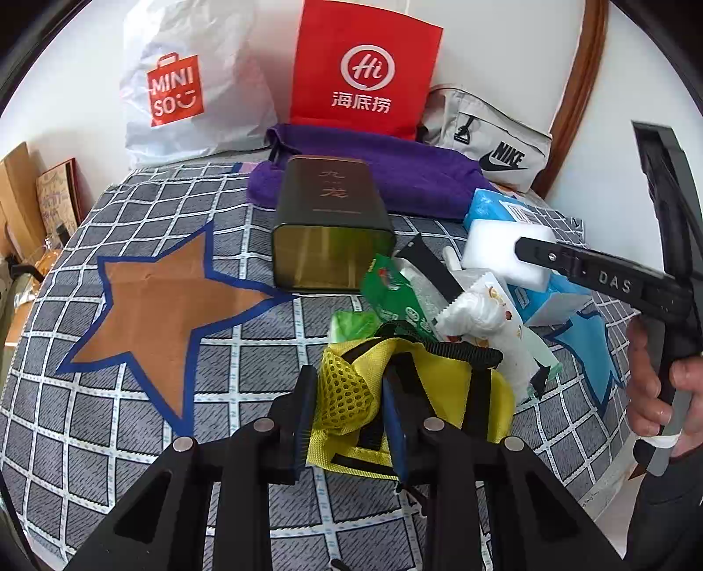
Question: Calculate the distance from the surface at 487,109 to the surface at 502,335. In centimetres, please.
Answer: 48.4 centimetres.

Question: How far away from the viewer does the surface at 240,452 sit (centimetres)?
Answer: 6.2 centimetres.

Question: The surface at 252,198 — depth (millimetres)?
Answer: 251 millimetres.

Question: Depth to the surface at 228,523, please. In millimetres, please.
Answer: 39 millimetres.

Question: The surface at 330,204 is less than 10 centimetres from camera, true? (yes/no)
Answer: No.

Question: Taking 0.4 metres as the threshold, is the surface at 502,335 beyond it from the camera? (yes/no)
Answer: No.

